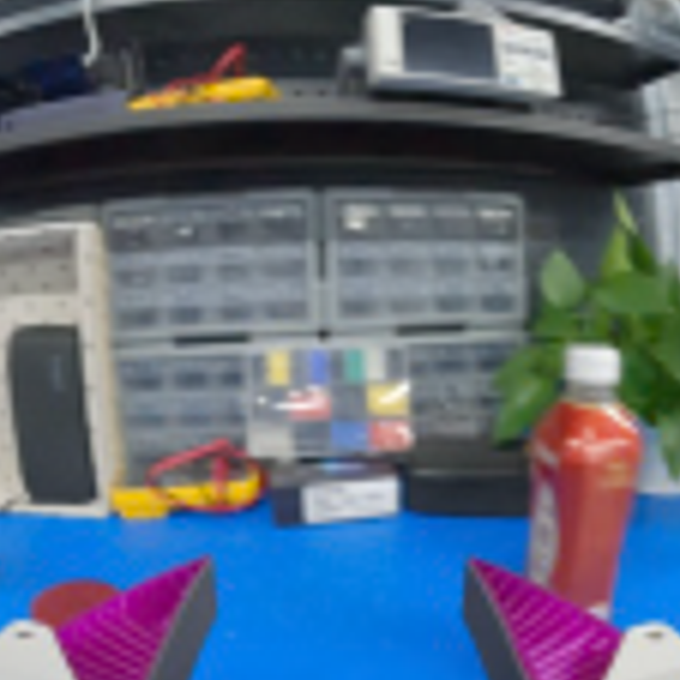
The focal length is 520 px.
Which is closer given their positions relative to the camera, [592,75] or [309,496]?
[309,496]

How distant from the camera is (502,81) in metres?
0.490

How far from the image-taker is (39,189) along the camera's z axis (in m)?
0.750

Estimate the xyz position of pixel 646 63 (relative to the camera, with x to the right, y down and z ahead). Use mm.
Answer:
(534, -487, 701)

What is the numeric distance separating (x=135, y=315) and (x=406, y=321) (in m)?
0.351

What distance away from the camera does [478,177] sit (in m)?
0.839

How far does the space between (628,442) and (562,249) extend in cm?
70.0

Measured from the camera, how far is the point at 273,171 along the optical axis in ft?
2.621

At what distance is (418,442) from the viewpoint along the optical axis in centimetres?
62.1

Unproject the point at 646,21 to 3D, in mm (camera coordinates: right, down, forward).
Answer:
(687, -722, 853)

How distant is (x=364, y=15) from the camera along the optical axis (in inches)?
25.89

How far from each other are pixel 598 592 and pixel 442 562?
211mm

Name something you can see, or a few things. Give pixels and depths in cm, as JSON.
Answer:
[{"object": "drawer cabinet", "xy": [309, 309], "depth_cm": 65.9}, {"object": "white cap", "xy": [592, 370], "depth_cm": 26.7}, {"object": "white box", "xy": [352, 490], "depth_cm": 56.0}, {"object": "blue tabletop", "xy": [321, 652], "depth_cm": 33.1}]

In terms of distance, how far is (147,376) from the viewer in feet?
2.132

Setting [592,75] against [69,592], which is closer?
[69,592]

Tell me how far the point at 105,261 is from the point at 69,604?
41.4 cm

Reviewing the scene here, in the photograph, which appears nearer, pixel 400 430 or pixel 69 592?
pixel 69 592

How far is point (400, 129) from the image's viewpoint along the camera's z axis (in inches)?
22.55
